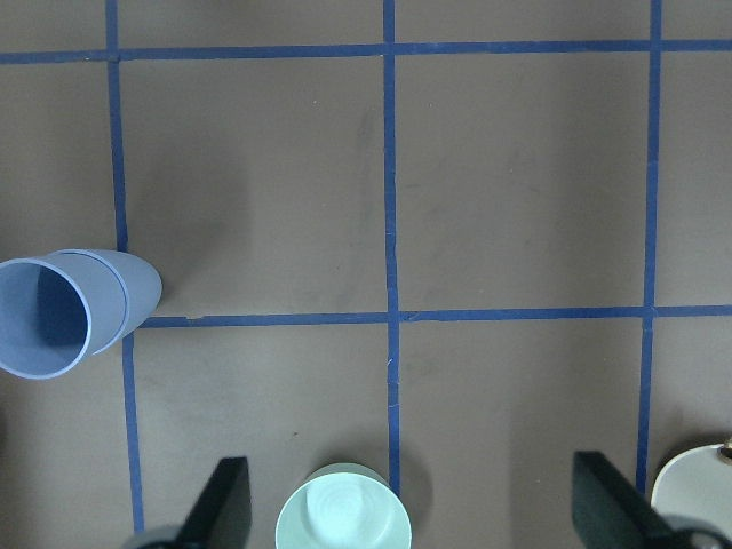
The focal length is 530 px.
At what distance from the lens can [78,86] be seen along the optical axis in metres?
0.463

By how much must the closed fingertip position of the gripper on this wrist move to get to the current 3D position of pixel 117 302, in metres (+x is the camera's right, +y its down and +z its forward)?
(-0.188, -0.039, 0.211)

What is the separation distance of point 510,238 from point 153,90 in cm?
34.2

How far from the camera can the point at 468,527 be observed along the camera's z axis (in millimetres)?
511

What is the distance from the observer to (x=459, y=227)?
47.9cm

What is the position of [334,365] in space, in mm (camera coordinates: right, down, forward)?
(-30, 82, 492)

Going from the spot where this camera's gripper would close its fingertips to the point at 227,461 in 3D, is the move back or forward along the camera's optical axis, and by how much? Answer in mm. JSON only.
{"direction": "back", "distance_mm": 18}

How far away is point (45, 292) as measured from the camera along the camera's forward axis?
403mm

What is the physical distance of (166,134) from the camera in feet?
1.536

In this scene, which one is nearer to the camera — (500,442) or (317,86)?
(317,86)

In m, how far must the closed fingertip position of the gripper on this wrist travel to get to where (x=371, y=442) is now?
0.354

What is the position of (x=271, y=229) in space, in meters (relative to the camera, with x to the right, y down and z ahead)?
(-0.086, -0.042, 0.478)

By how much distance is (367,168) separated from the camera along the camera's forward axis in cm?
47.3

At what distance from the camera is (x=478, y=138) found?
1.544ft

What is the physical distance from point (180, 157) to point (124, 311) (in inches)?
6.18

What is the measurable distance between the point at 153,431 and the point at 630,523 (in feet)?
1.541

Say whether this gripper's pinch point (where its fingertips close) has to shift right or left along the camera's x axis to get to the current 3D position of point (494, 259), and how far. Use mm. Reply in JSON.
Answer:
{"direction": "right", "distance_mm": 103}

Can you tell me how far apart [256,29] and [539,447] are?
18.05 inches

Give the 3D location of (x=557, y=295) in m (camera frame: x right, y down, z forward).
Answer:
(0.174, 0.018, 0.487)

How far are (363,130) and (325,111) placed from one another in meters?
0.037

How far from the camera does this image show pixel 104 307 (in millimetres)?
355

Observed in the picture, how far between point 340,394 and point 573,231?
26.0 cm

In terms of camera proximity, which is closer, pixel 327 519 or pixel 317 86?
pixel 317 86

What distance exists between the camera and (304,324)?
48.7 cm
